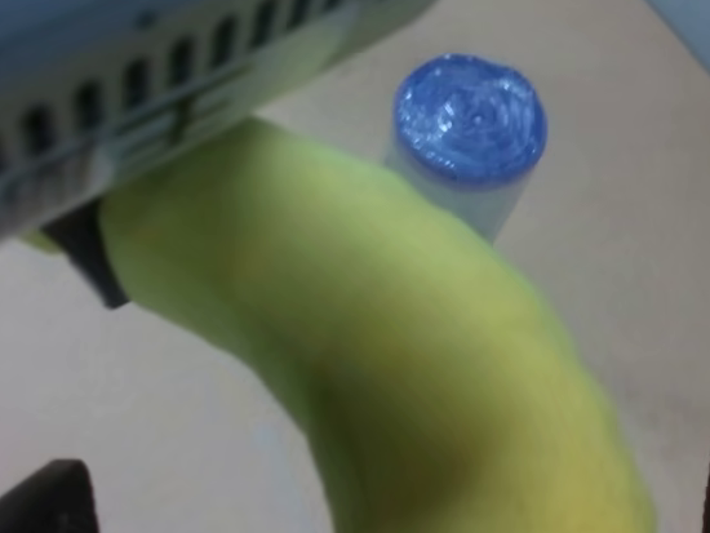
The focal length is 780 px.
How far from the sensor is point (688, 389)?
39.0 cm

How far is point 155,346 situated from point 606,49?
1.061 feet

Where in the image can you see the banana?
(446, 396)

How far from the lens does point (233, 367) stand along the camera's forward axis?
1.193 feet

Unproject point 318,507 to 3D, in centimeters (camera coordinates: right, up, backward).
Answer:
(-1.6, -10.4, -34.0)

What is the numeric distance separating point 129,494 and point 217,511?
0.04 meters

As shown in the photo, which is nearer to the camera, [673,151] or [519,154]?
[519,154]

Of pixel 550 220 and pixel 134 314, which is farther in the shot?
pixel 550 220

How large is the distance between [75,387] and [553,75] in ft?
1.04

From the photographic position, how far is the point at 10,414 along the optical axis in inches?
13.38

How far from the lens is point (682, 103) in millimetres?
475

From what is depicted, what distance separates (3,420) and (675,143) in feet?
1.26

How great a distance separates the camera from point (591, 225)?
16.79 inches

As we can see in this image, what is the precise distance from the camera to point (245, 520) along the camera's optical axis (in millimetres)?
333

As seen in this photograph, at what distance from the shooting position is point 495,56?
0.47 metres

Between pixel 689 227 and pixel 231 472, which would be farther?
pixel 689 227

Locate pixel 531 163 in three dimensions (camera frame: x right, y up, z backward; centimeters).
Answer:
(6.7, 3.9, -30.0)

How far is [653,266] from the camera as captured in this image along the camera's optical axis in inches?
16.54
